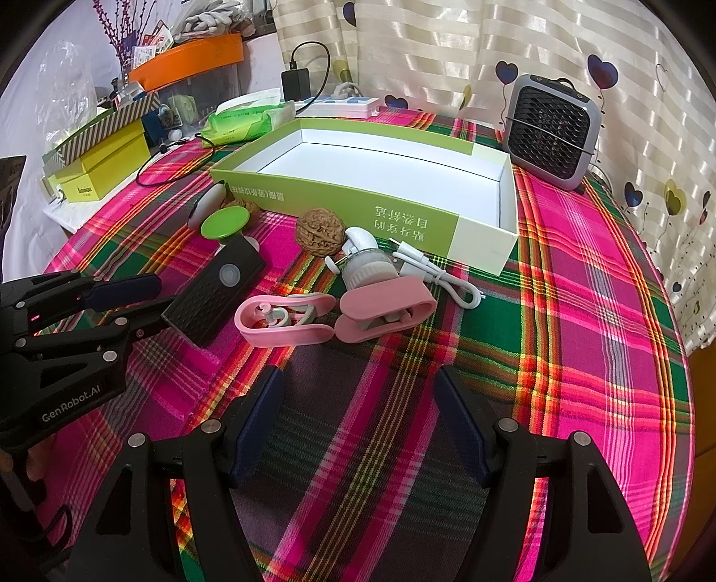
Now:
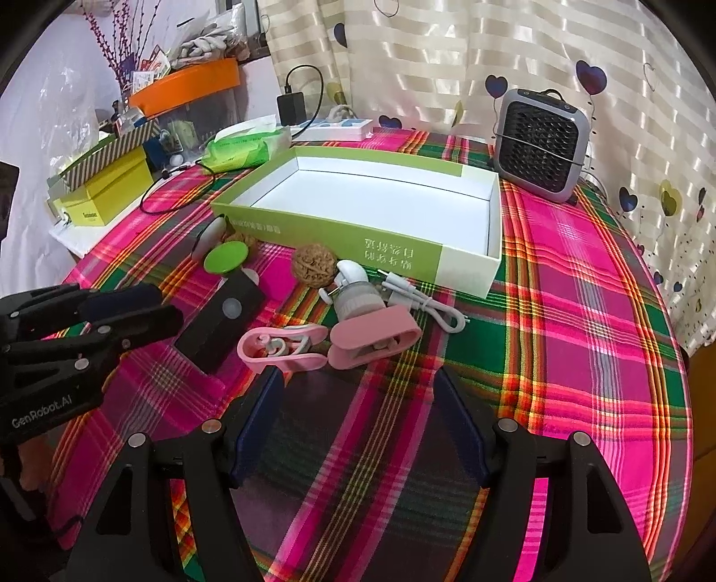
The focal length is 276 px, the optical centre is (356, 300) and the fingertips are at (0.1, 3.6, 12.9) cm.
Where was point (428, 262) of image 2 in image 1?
[442, 233]
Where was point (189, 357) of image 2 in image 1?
[181, 329]
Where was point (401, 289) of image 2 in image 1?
[413, 260]
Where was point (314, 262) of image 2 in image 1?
[321, 228]
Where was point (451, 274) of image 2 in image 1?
[466, 247]
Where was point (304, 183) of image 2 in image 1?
[308, 154]
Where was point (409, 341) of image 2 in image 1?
[423, 315]
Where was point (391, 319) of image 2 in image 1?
[404, 289]
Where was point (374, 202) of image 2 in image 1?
[382, 175]
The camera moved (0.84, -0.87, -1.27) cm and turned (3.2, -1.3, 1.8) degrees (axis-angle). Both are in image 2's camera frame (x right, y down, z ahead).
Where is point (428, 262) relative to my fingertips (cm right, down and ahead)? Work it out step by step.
Same point in image 1: (442, 233)
Lens distortion: too large to triangulate
Estimated depth ≈ 17.0 cm
Right of the camera ≈ 4.6 cm
Down from the camera ≈ -2.4 cm
Offset = (right, down, depth) − fingertips = (4.6, -2.4, 17.0) − (0.1, 3.6, 12.9) = (4.5, -6.0, 4.1) cm
Is that point where the fingertips would close? no
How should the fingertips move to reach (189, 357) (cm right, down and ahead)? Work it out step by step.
Same point in image 1: (181, 329)
Lens distortion: too large to triangulate
Estimated depth ≈ 13.1 cm
Right of the camera ≈ -9.3 cm
Down from the camera ≈ 3.2 cm
Offset = (right, down, depth) − fingertips = (-9.3, 3.2, 13.1) − (0.1, 3.6, 12.9) = (-9.4, -0.4, 0.2) cm
Is that point where the fingertips would close? no
